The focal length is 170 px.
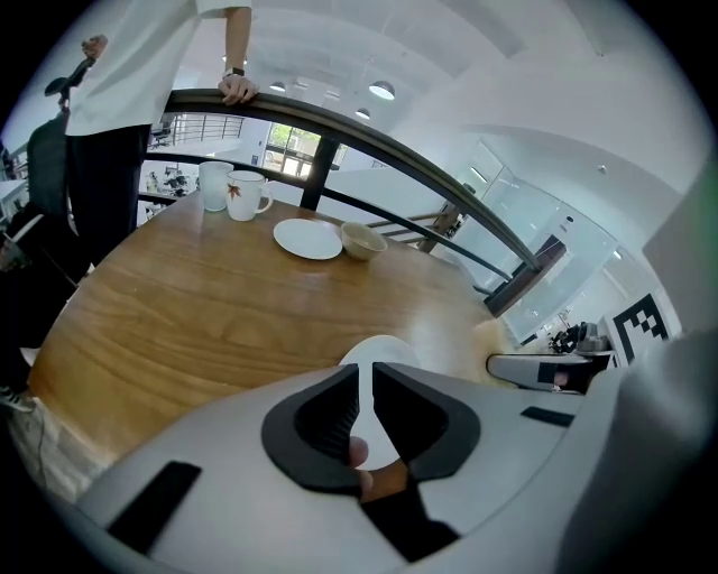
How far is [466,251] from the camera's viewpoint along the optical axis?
767 millimetres

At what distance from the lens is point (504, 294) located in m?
1.06

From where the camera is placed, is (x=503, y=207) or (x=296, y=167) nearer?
(x=503, y=207)

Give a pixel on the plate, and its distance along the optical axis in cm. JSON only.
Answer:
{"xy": [383, 350], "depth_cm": 23.6}

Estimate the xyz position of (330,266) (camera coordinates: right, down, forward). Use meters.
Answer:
(-0.060, -0.035, 0.328)

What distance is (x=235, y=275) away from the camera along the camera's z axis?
22.0 cm

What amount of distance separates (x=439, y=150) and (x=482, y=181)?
3.729 feet

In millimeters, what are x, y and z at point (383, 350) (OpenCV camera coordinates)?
(32, 97, 236)

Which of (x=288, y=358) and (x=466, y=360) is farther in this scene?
(x=466, y=360)

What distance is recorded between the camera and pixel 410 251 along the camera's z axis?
1.838 feet

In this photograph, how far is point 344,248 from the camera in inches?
14.68

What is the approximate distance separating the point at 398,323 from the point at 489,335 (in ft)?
0.52

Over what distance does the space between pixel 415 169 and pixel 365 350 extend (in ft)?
1.78

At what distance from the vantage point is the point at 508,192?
2621 millimetres

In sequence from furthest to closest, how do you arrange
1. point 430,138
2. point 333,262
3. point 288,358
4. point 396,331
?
1. point 430,138
2. point 333,262
3. point 396,331
4. point 288,358

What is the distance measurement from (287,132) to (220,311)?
476.3cm

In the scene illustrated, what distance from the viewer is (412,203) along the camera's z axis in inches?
73.76

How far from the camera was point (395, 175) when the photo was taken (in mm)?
1623
